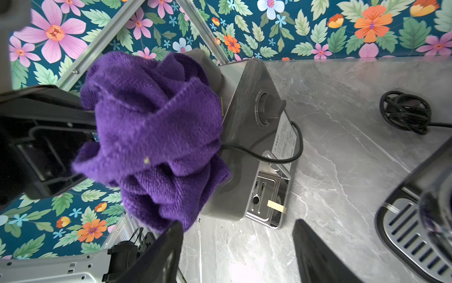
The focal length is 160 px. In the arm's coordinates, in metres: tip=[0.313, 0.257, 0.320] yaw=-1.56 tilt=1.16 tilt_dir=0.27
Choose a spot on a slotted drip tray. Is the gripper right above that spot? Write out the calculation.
Slotted drip tray: at (402, 226)
Going straight down, the gripper lands at: (314, 251)
Gap right in the image ≈ 0.140 m
Gap up in the image ≈ 0.026 m
Image right, in the arm's axes = (cos(yaw), sin(yaw)) = (cos(-1.56), sin(-1.56)) = (0.011, -1.000)
Image up, in the arm's axes = (-sin(yaw), cos(yaw)) = (1.000, 0.011)
Move = gap right × image right + gap up × image up = 0.140 × (0.011, -1.000) + 0.026 × (1.000, 0.011) = (0.028, -0.140) m
Goal = tip + move = (0.313, 0.257) + (0.028, -0.140) = (0.341, 0.117) m
Distance to move = √(0.028² + (-0.140)²) = 0.143 m
Lined up (within 0.02 m)? 0.143 ≥ 0.02, so no
